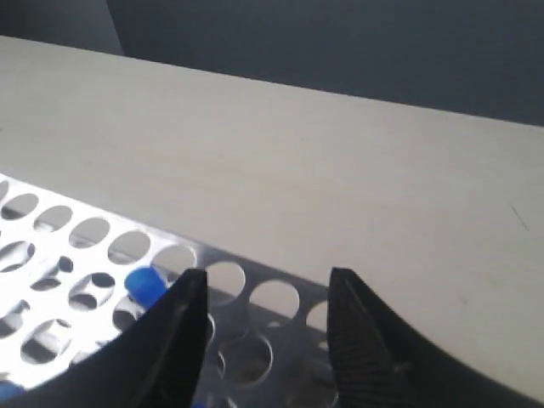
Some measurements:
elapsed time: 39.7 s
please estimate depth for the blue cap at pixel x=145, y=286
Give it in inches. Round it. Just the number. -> 6
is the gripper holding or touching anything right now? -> No, the jaws are open with nothing visible between them being gripped.
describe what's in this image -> Two black gripper fingers hover over a shiny metal rack with rows of round holes and a few blue items, on a pale tabletop with a dark background behind.
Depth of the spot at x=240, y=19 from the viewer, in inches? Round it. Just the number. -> 31
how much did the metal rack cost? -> Can't tell from the photo.
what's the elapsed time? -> 39.7 s
